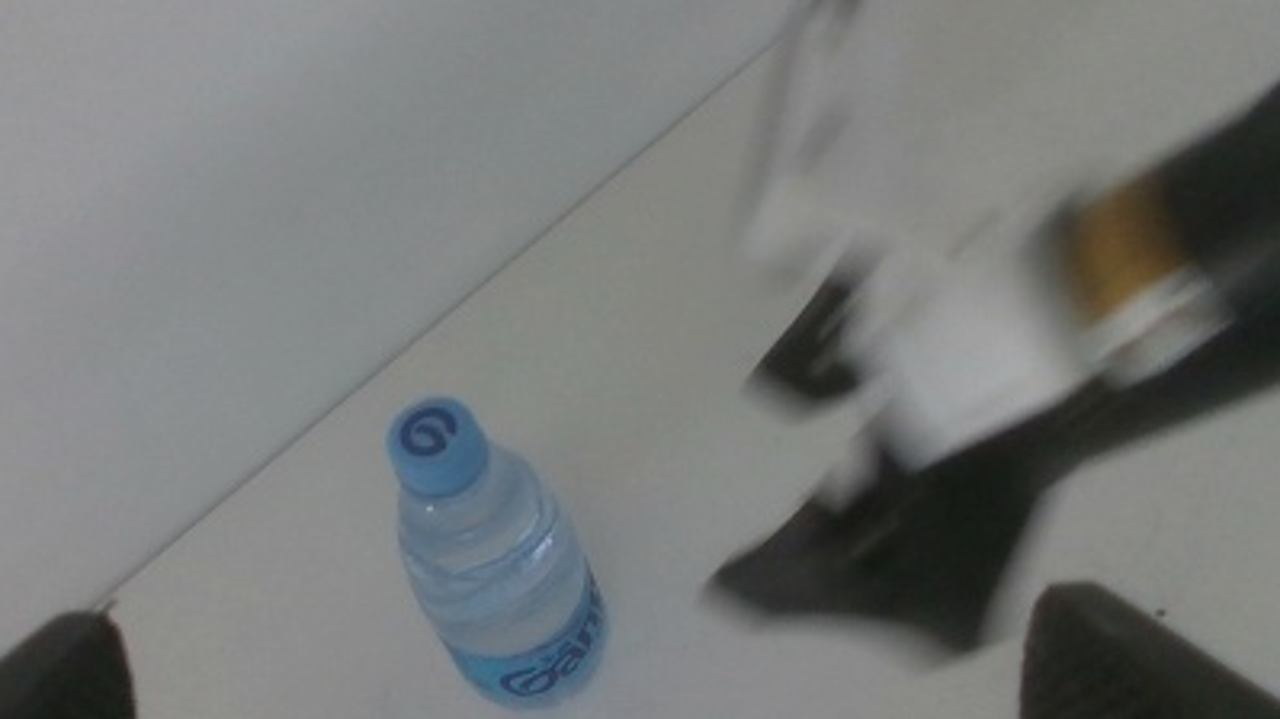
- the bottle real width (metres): 0.062
